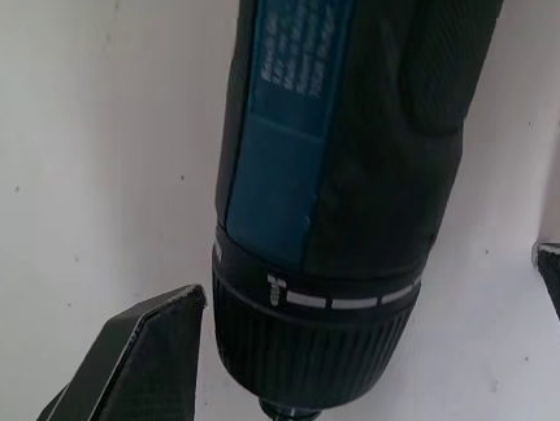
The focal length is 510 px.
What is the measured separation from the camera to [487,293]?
10.2cm

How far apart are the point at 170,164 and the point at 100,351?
50 mm

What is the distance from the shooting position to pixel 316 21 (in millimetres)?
64

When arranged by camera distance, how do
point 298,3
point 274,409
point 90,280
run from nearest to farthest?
point 298,3
point 274,409
point 90,280

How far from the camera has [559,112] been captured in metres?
0.09

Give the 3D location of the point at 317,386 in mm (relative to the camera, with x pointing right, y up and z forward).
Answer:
(7, -31, 87)

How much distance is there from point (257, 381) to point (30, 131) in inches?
3.24

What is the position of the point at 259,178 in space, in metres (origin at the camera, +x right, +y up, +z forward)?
(-0.003, 0.005, 0.076)

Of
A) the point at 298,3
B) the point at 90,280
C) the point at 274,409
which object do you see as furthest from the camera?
the point at 90,280

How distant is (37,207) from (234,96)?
83 millimetres

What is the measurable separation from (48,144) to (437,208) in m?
0.09

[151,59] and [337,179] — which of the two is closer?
[337,179]

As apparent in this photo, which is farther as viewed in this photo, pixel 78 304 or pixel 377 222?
pixel 78 304

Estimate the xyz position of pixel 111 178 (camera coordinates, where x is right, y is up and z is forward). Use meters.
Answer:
(-0.039, 0.007, 0.123)

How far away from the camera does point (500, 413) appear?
0.11m

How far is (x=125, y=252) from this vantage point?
13.1 centimetres

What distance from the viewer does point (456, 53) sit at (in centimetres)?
6.7

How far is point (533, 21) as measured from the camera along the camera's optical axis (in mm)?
82

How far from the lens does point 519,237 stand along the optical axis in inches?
3.78

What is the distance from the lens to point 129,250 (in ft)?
0.43

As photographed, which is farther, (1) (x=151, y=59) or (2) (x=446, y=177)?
(1) (x=151, y=59)

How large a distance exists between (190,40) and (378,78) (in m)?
0.05

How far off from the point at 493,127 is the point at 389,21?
1.55 inches
